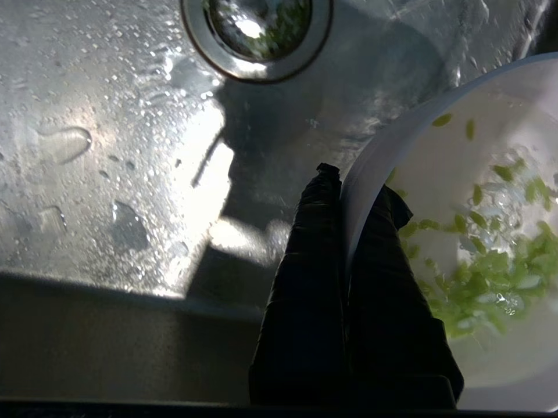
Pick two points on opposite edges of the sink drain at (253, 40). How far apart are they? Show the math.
True size ~ 10.6 cm
Endpoints: (193, 40), (324, 40)
Apparent size = 324 - 193 = 131 px
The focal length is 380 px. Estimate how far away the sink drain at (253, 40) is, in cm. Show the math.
Distance = focal length * true size / apparent size = 380 * 10.6 / 131 = 30.7 cm
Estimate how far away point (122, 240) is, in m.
0.344
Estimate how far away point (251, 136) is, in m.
0.331
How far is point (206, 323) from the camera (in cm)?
37.1
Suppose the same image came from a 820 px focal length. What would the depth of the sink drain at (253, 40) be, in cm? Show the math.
Distance = focal length * true size / apparent size = 820 * 10.6 / 131 = 66.4 cm
